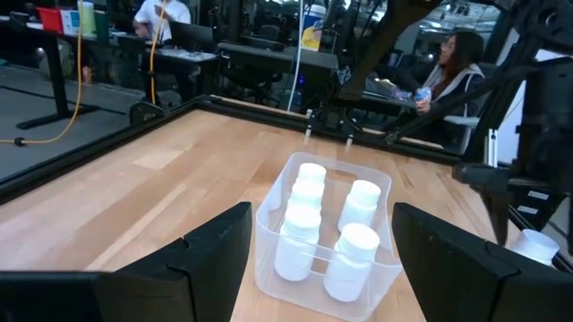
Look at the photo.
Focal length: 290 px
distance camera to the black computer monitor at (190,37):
233.0 cm
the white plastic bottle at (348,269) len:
7.1 cm
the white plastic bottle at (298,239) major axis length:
7.3 cm
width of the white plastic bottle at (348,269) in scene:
3.4 cm
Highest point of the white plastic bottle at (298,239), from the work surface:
8.2 cm
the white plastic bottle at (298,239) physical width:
3.2 cm
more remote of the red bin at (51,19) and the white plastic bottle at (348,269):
The red bin
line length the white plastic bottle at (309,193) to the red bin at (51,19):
276.8 cm
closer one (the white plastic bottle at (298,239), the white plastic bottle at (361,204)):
The white plastic bottle at (298,239)
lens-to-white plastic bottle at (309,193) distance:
32.6 cm
